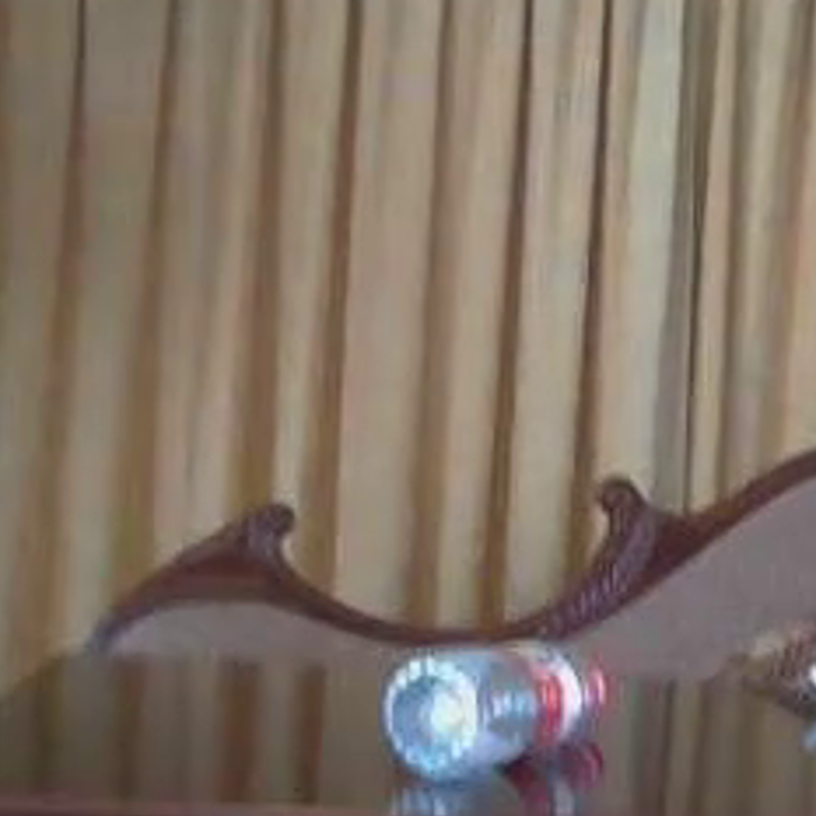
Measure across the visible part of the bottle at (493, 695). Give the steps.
Real size ≈ 6.1 cm
Edges: (489, 645), (499, 764)
Size in the image = √((499 - 489)² + (764 - 645)²) = 119 px
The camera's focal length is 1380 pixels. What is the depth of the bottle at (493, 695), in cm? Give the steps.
Depth = focal length × real size / size in the image = 1380 × 6.1 / 119 = 70.7 cm
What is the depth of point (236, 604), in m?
2.199
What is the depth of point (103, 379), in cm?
273.0
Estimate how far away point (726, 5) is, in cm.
284.8
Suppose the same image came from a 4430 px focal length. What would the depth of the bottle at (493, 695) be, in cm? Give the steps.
Depth = focal length × real size / size in the image = 4430 × 6.1 / 119 = 227.1 cm
